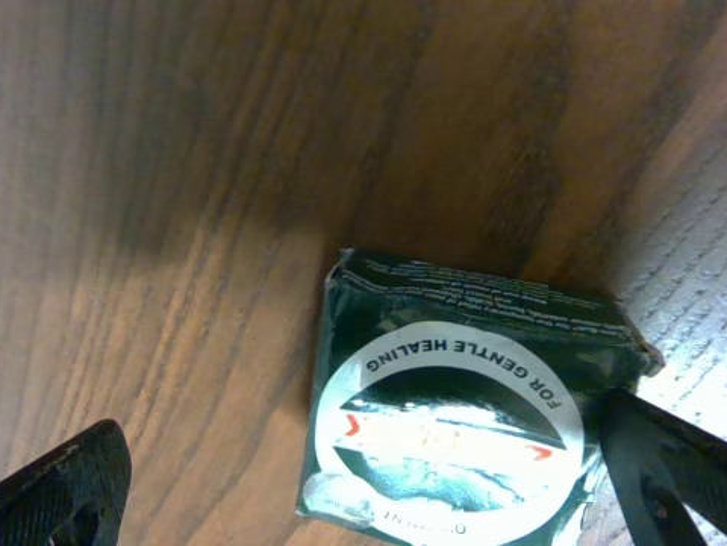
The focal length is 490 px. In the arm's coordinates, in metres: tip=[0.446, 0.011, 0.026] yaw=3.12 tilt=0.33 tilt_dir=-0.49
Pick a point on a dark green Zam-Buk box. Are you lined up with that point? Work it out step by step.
Dark green Zam-Buk box: at (473, 361)
Where the gripper would land: (363, 424)
Error right in the picture ≈ 0.021 m
Error up in the picture ≈ 0.016 m
Picture right, in the arm's axes = (cos(yaw), sin(yaw)) = (cos(3.12), sin(3.12)) = (-1.000, 0.022)
Picture up, in the arm's axes = (-sin(yaw), cos(yaw)) = (-0.022, -1.000)
Move = error right × picture right + error up × picture up = 0.021 × (-1.000, 0.022) + 0.016 × (-0.022, -1.000) = (-0.021, -0.016) m
Target = tip + move = (0.446, 0.011) + (-0.021, -0.016) = (0.425, -0.005) m
Length of the move = √((-0.021)² + (-0.016)²) = 0.026 m
Lined up (within 0.02 m)? 0.026 ≥ 0.02, so no
